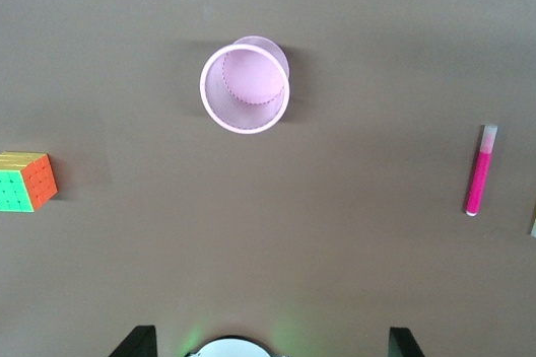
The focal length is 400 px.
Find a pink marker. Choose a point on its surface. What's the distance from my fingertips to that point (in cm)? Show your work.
Where the fingertips would meet: at (272, 351), depth: about 16.4 cm
Pink marker: at (480, 173), depth: about 53.0 cm
Forward = object depth - fingertip depth = 53.0 - 16.4 = 36.6 cm
Right of the fingertips: about 25.9 cm
Down from the fingertips: about -10.2 cm
Distance = sqrt(forward^2 + right^2 + down^2) = sqrt(36.6^2 + 25.9^2 + (-10.2)^2) = 46.0 cm
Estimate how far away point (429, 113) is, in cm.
50.0
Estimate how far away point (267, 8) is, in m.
0.444
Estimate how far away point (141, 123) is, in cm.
51.0
